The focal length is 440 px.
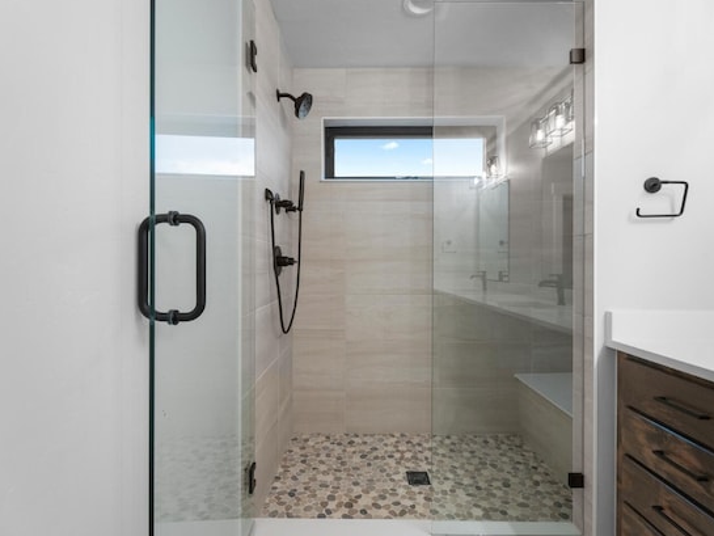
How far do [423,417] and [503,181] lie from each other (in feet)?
5.50

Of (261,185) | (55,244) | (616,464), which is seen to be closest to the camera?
(55,244)

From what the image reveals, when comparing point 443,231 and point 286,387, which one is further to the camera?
point 286,387

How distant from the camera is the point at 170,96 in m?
0.90

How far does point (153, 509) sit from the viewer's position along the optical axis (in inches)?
33.9

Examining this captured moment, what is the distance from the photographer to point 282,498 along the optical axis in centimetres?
196

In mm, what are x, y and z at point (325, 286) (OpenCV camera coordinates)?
(-204, 119, 2819)

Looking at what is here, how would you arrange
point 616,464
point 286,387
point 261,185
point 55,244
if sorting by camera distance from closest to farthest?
point 55,244, point 616,464, point 261,185, point 286,387

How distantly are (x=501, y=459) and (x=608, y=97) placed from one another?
1.41 metres

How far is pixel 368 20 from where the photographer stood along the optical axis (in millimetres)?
2275

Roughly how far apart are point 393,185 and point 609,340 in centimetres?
162

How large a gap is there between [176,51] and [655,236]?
1601 millimetres

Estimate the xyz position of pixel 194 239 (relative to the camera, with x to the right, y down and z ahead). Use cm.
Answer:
(-39, -7, 105)

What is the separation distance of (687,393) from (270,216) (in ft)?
5.62

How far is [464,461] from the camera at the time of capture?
5.85ft

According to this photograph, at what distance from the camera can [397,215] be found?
9.23 feet

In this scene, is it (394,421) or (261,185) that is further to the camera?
(394,421)

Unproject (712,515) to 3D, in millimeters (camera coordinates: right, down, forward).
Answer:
(850, 593, 1055)

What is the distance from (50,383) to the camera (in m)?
0.71

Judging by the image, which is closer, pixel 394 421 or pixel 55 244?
pixel 55 244

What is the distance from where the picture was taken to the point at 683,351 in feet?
4.22

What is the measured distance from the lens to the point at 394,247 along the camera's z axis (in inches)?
111

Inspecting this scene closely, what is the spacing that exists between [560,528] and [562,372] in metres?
0.58
